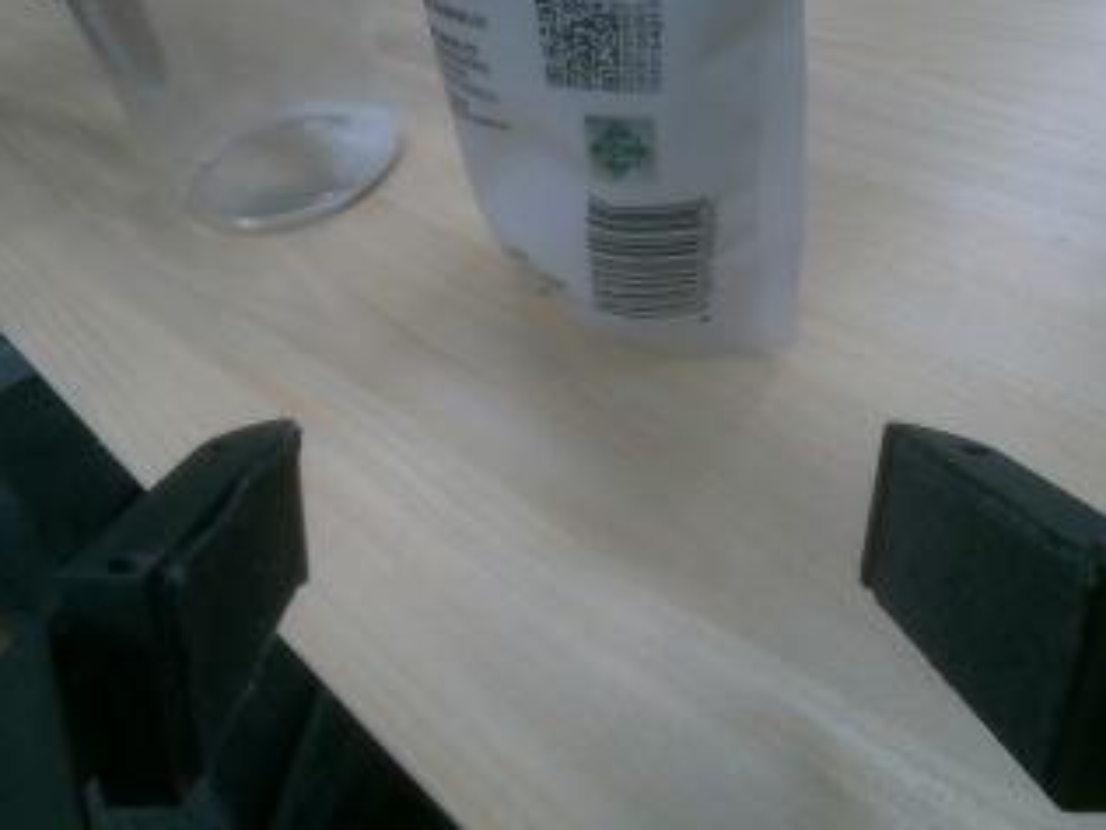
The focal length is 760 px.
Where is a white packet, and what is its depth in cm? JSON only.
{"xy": [624, 89], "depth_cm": 12.9}
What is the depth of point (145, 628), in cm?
6.2
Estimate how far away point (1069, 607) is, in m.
0.07
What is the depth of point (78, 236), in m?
0.26
